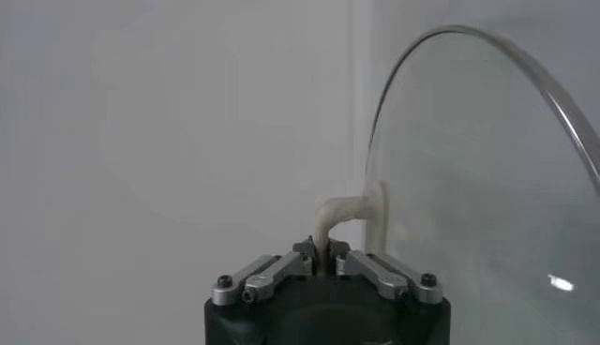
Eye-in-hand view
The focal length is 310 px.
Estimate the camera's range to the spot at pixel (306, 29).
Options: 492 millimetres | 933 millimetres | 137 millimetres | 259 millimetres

492 millimetres

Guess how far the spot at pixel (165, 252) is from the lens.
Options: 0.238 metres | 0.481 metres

0.481 metres

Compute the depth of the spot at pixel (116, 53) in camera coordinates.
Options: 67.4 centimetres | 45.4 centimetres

45.4 centimetres

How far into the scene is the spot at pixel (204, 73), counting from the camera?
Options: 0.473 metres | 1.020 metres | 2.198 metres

0.473 metres

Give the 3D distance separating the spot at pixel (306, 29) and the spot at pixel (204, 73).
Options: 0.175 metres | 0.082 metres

0.175 metres

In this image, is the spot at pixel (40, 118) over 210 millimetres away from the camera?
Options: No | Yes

Yes

